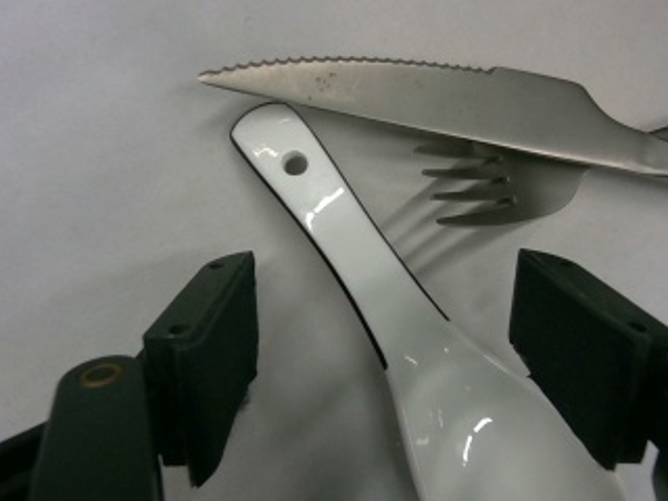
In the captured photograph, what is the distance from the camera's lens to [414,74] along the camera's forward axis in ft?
0.358

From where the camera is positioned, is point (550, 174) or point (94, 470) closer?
point (94, 470)

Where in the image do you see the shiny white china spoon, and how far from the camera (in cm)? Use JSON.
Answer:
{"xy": [399, 314], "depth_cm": 10.5}

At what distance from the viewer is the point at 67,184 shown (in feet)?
0.351

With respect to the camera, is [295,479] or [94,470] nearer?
[94,470]

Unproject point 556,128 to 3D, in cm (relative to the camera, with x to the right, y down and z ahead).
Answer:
(5.8, -3.2, 11.5)

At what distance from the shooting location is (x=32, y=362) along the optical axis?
101mm

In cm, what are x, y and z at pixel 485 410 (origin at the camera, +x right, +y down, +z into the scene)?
(3.6, 3.8, 10.7)

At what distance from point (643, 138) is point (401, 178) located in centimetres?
6.8

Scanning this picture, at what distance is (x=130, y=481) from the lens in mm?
46

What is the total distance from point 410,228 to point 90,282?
7.8 cm

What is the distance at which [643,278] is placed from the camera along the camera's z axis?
12.6cm

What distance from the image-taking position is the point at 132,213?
0.108 metres

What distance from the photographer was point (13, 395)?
0.100 metres

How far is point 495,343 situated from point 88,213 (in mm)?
106

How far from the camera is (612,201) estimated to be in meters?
0.127

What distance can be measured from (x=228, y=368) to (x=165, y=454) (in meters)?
0.016
